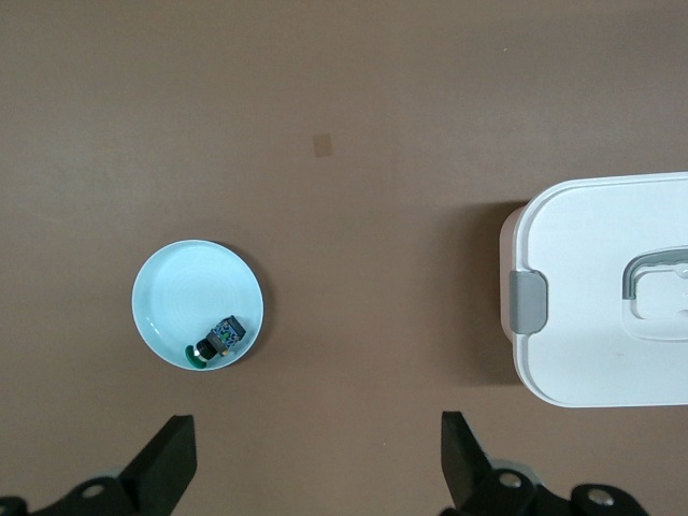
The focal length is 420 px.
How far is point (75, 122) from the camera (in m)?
0.57
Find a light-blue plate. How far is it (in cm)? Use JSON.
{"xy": [195, 284], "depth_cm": 58.5}
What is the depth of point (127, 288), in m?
0.59
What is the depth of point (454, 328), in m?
0.58
